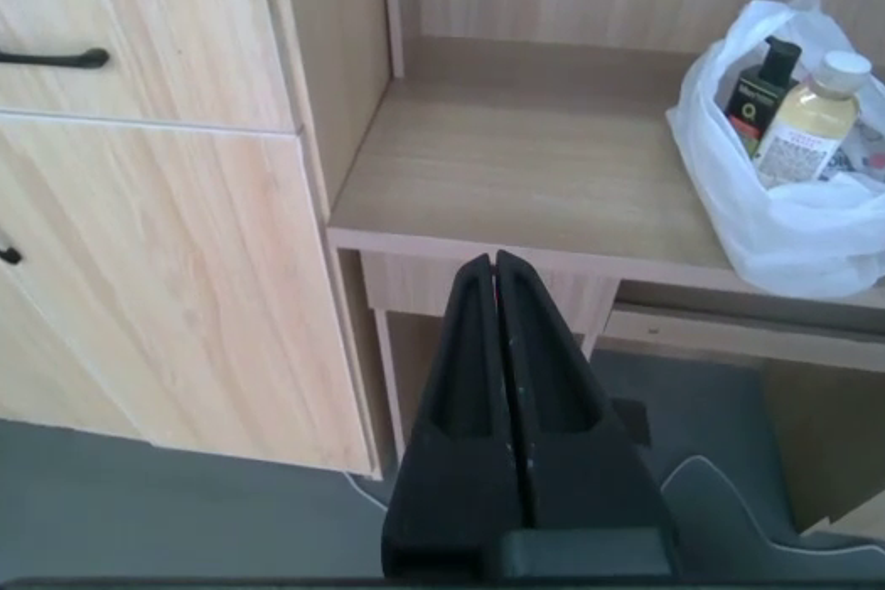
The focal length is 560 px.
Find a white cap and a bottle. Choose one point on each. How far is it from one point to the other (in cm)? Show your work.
White cap: at (845, 68), depth ≈ 40.7 cm
Bottle: at (815, 120), depth ≈ 42.9 cm
Difference across the image ≈ 3.2 cm
Depth difference = 42.9 − 40.7 = 2.2 cm
Distance = √(difference across the image² + depth difference²) = √(3.2² + 2.2²) = 3.9 cm
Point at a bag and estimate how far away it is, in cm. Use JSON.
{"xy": [803, 233], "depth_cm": 41.9}
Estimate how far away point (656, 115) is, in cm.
62.0
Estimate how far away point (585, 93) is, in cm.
64.6
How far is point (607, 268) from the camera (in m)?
0.496
